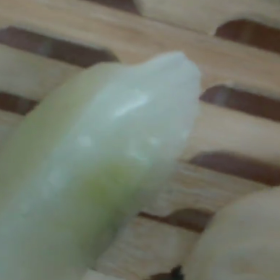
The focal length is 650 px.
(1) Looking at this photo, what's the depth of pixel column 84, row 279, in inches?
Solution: around 5.6in
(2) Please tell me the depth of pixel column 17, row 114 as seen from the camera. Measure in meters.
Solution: around 0.144m
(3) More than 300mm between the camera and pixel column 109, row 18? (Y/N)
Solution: N
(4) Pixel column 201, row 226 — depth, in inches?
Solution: around 5.8in
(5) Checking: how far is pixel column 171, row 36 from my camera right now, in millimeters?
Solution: around 148mm
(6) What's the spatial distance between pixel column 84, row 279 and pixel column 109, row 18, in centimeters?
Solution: around 5.8cm
